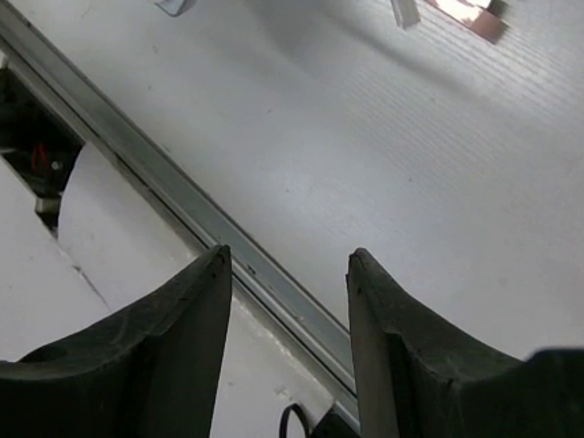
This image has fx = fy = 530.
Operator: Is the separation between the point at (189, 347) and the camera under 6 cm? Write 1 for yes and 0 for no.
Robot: 0
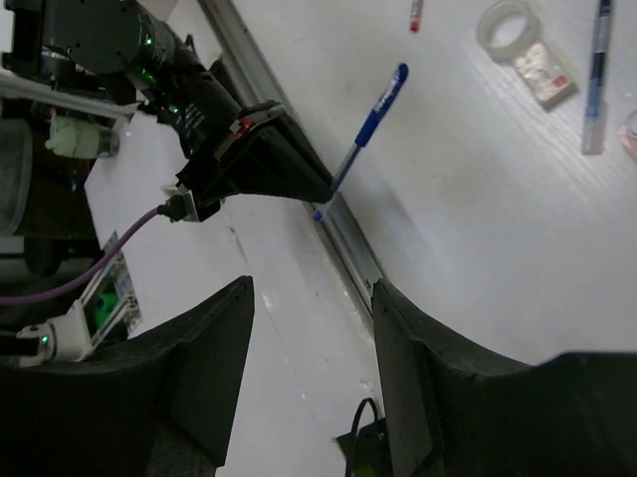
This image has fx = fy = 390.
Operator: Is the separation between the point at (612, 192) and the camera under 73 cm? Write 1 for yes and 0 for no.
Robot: 1
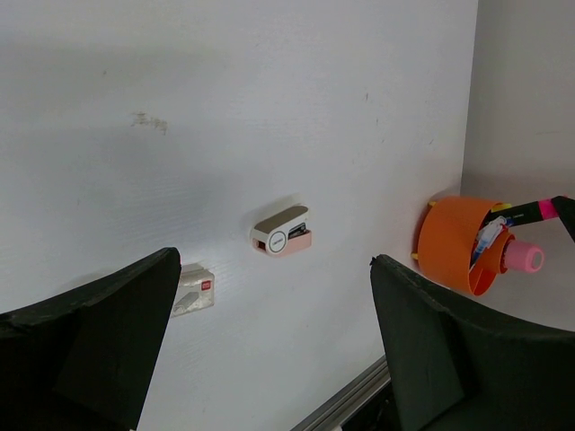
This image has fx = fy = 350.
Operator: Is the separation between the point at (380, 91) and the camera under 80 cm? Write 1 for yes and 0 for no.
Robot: 1
